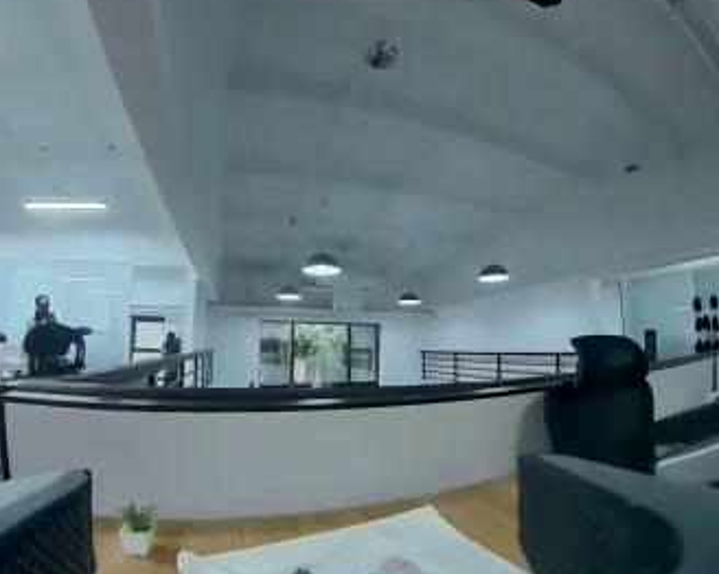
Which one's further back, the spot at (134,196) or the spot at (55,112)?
The spot at (134,196)
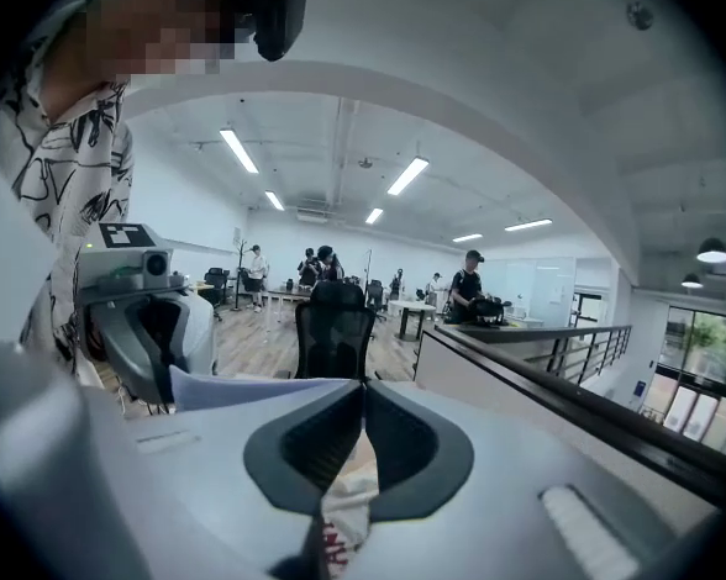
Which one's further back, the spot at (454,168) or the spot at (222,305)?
The spot at (222,305)
